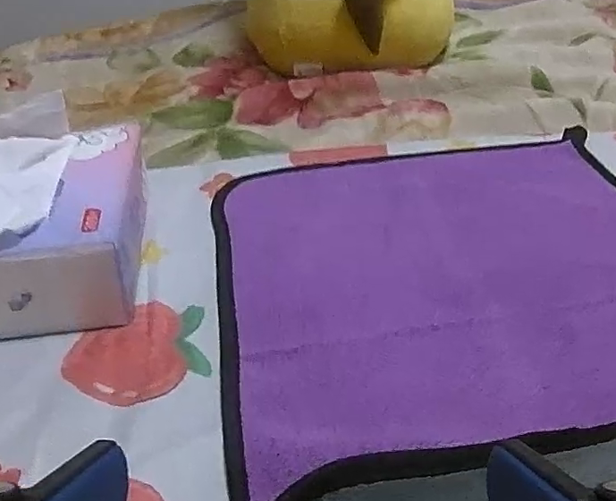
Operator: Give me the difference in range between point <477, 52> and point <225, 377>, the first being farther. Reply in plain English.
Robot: 431 mm, approximately.
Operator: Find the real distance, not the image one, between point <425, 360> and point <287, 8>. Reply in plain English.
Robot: About 466 mm apart.
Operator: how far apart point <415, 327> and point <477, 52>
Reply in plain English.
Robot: The distance is about 512 mm.
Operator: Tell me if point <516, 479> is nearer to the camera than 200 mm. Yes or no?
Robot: yes
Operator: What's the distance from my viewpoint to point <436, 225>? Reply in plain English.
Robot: About 414 mm from the camera.
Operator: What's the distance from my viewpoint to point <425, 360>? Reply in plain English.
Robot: Estimated at 315 mm.
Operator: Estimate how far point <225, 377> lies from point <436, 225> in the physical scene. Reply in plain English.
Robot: Around 175 mm, point to point.
